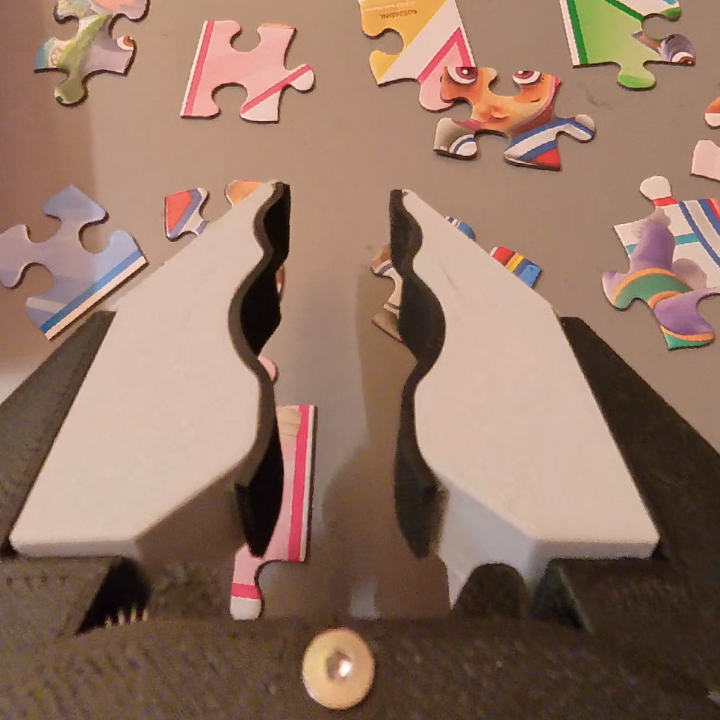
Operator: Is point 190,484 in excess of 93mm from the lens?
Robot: No.
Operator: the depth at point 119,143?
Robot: Approx. 187mm.
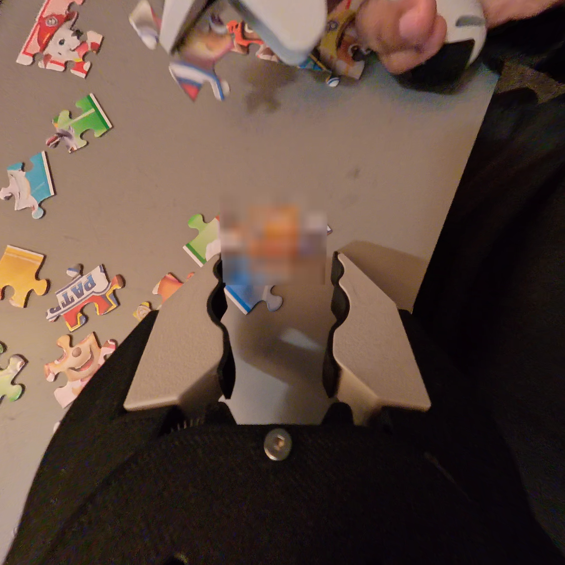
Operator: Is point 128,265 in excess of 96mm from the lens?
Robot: Yes.
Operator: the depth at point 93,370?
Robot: Approx. 156mm.
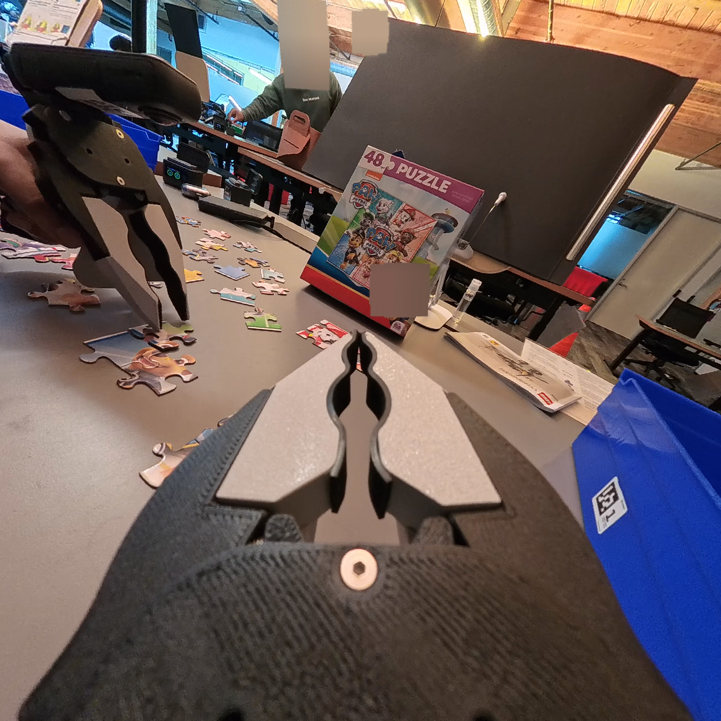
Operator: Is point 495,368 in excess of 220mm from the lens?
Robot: Yes.
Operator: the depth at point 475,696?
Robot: Approx. 38mm.
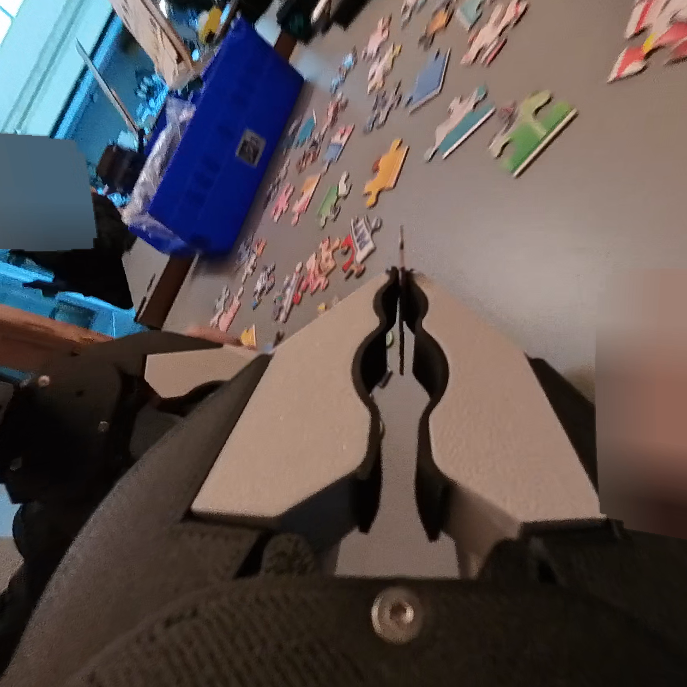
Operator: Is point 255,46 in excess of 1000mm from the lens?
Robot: No.
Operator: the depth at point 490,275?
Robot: Approx. 185mm.
